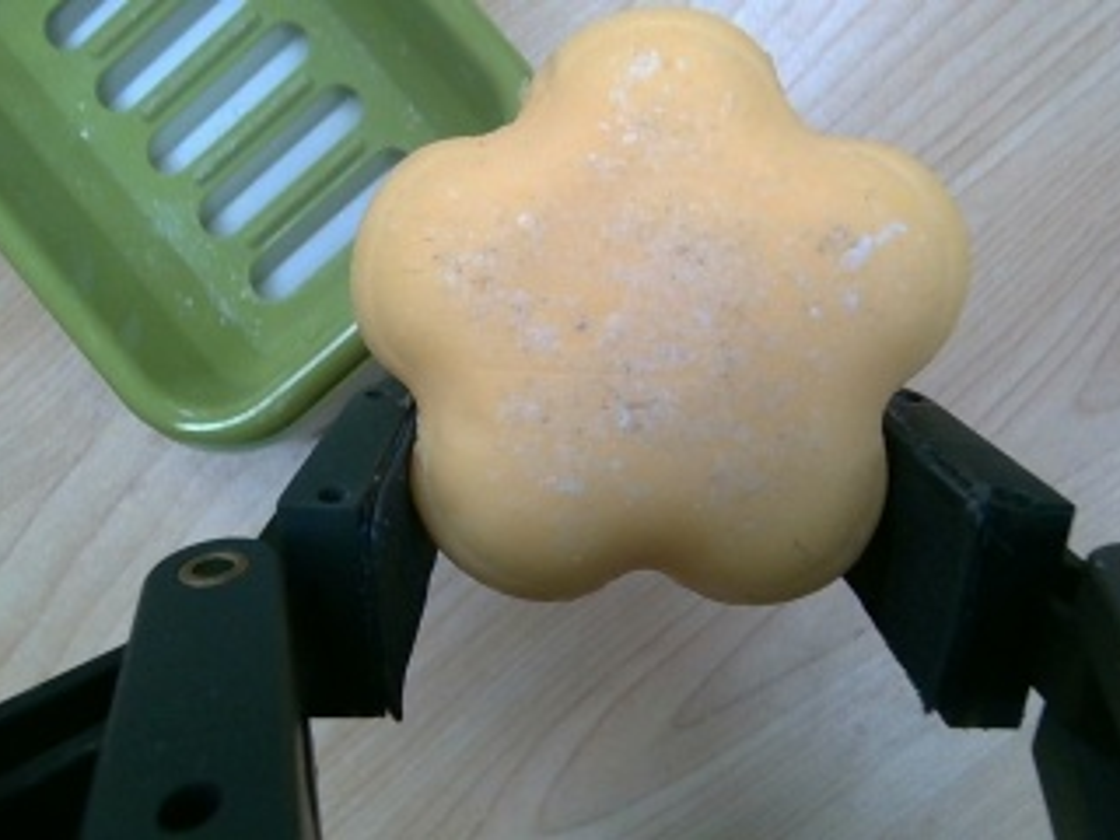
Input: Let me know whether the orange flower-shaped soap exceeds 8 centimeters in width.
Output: no
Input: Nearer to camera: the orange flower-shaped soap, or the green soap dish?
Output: Of the orange flower-shaped soap and the green soap dish, the one in front from the camera's view is the orange flower-shaped soap.
